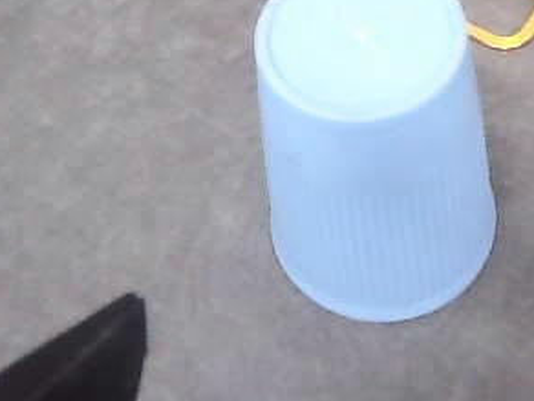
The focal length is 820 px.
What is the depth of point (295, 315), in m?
0.288
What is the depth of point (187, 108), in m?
0.338
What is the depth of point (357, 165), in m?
0.220
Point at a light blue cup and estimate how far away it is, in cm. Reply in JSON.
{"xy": [373, 141], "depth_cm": 21.3}
